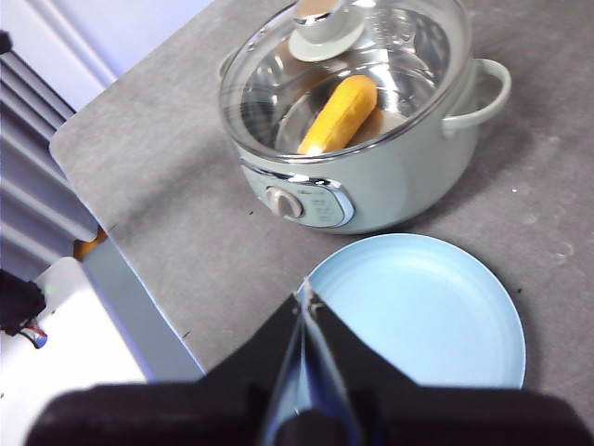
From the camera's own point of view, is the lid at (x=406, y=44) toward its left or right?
Right
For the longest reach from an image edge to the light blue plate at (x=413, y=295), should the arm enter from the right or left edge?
Left
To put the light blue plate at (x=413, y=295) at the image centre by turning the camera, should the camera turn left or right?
Right
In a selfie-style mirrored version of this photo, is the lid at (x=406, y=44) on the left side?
Yes
